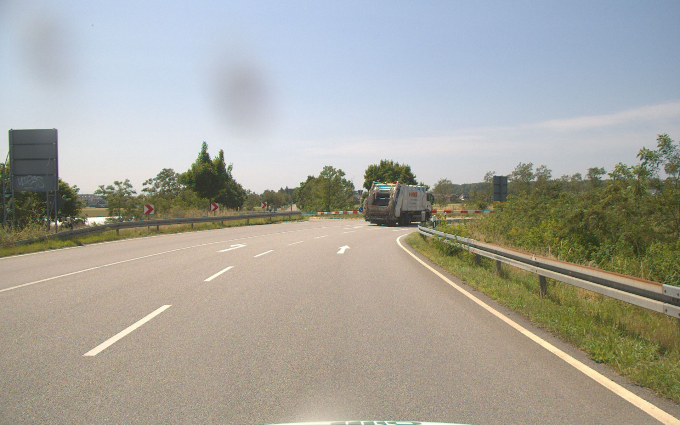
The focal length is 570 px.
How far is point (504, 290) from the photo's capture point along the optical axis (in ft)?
33.7

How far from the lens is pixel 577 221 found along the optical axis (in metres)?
16.9

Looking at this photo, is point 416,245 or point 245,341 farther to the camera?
point 416,245

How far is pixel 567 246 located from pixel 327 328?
34.3 ft

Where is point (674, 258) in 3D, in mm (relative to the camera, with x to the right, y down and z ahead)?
(6711, 965, 11669)

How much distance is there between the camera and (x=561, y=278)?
8787mm

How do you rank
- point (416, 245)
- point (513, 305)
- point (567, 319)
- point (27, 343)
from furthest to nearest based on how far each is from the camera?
1. point (416, 245)
2. point (513, 305)
3. point (567, 319)
4. point (27, 343)

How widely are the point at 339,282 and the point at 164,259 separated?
7.36 meters

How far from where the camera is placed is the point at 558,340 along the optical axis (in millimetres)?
6877

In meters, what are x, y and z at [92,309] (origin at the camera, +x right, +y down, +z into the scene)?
(-3.73, 1.41, 8.43)

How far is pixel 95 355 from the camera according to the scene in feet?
19.5

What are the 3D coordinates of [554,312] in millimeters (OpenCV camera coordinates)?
(2924, 1371, 7987)

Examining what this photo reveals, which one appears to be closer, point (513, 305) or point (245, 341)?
point (245, 341)

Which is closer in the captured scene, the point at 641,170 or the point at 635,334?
the point at 635,334

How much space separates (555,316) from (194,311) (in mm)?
5157

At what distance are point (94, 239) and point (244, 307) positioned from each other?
1714 cm

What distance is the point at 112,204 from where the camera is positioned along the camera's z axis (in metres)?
46.3

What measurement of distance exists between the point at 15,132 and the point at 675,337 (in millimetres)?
24649

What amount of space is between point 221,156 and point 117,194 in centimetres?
1114

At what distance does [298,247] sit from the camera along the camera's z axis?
22.3 meters

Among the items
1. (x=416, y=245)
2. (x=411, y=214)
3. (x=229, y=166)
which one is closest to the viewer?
(x=416, y=245)

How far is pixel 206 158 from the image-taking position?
55.2m

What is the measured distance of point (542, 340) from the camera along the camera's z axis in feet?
22.8
